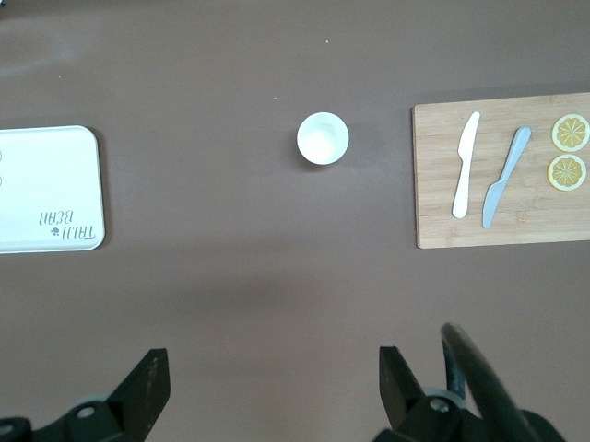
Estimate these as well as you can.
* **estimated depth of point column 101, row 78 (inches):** 24
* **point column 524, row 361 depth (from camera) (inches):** 24
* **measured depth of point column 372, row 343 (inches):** 25
